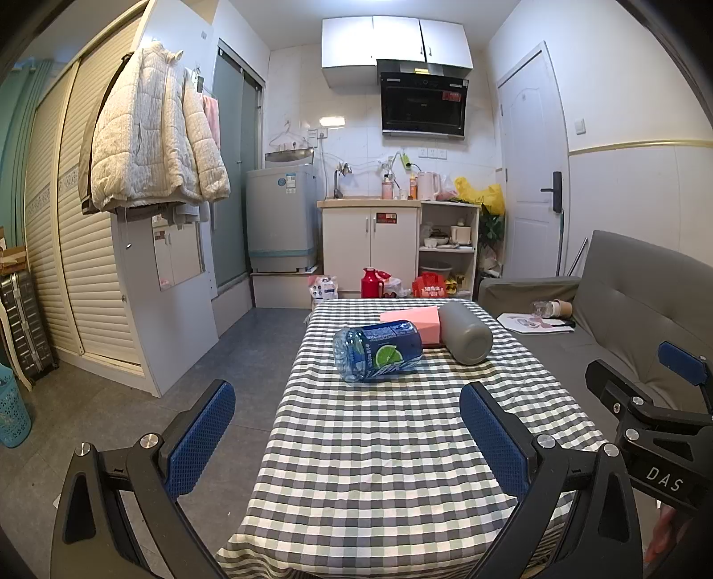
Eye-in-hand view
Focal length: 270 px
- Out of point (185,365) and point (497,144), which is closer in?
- Point (185,365)
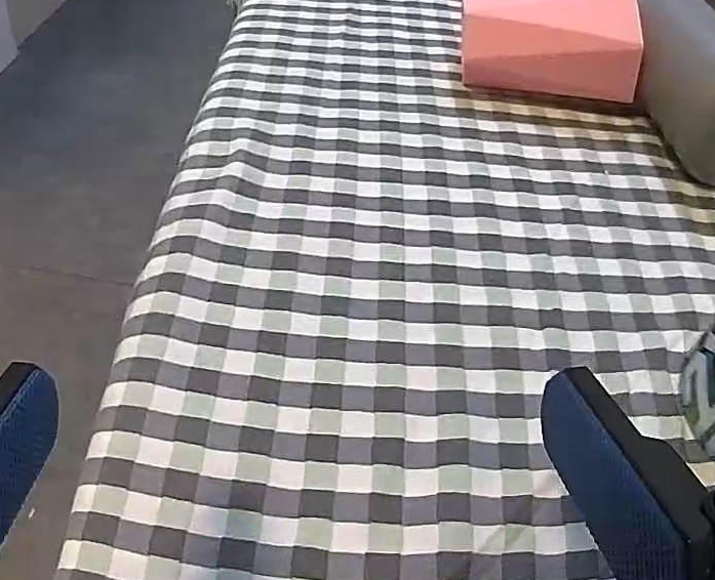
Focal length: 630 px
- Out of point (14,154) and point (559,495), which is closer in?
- Point (559,495)
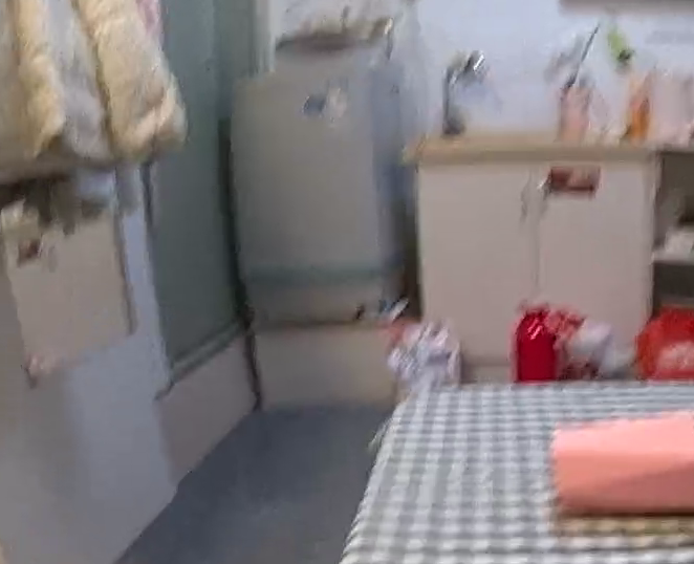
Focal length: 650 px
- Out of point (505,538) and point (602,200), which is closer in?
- Point (505,538)
